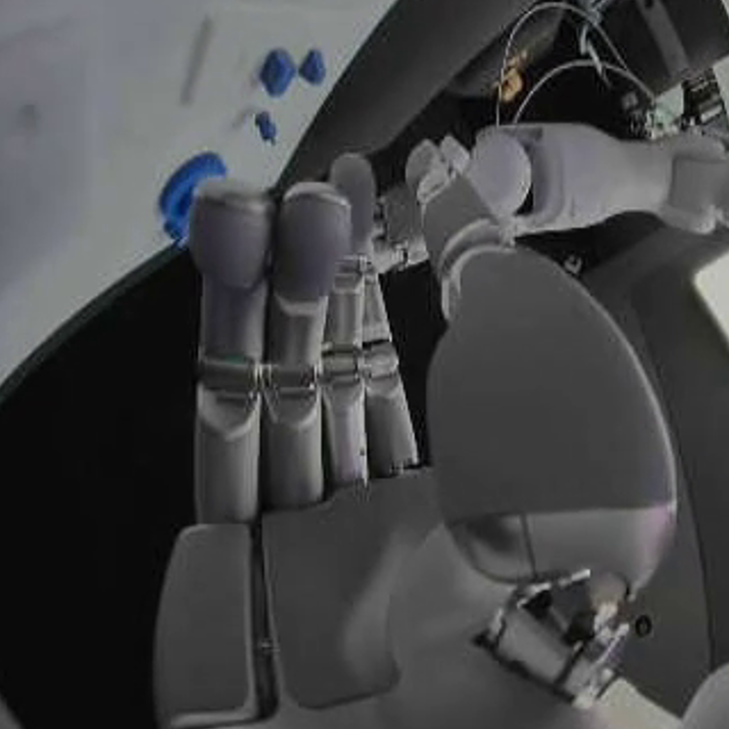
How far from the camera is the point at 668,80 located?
45.8cm

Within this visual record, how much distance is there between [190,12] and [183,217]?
0.158m

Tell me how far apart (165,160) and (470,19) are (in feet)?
1.336

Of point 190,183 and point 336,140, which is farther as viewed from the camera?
point 336,140

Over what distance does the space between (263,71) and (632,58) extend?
1.204 metres

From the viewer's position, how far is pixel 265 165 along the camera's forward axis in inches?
12.30

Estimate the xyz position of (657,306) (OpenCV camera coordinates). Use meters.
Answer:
(1.961, -0.230, 1.433)

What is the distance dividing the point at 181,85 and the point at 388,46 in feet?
0.776

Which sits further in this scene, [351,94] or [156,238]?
[351,94]

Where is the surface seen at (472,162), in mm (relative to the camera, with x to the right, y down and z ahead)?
(106, -161, 264)

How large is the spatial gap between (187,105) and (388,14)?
7.35 inches

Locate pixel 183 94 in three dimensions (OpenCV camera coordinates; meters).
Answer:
(-0.114, -0.118, 0.136)

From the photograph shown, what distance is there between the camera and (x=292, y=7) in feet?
0.427

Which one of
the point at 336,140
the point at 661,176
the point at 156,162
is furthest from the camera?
the point at 336,140

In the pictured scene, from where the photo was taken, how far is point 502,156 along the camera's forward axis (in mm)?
244

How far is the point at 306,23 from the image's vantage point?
0.151 meters

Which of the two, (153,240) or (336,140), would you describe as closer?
(153,240)

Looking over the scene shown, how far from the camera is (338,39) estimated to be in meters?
0.192

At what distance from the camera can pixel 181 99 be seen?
137 millimetres

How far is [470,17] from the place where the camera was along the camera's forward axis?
11.13 inches

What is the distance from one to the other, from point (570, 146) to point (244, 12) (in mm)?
321

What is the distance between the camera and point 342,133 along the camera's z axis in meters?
0.409

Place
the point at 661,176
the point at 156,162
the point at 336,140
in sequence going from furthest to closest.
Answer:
the point at 336,140
the point at 661,176
the point at 156,162
